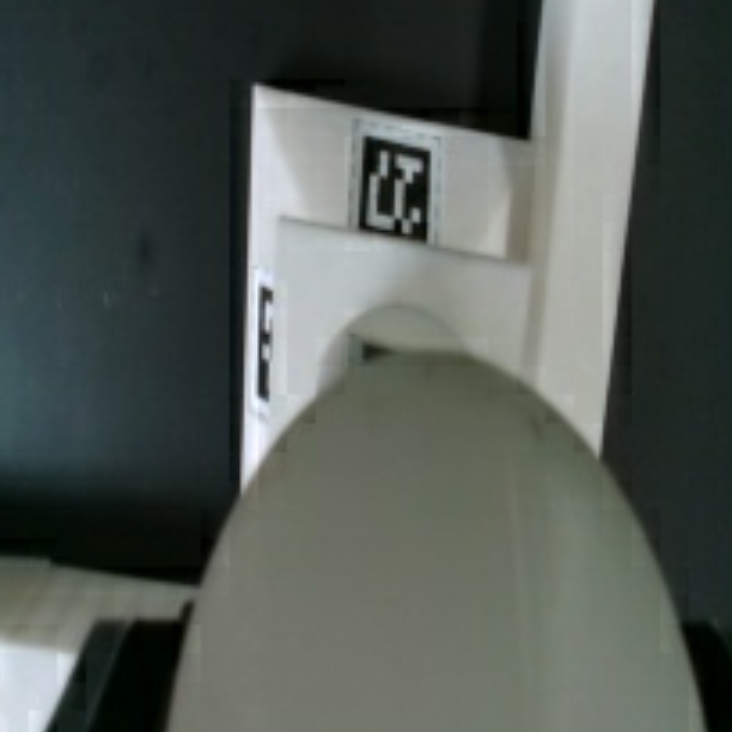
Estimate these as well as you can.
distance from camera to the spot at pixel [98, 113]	17.8 centimeters
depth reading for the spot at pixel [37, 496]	19.5 centimeters
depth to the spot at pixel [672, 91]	17.7 centimeters
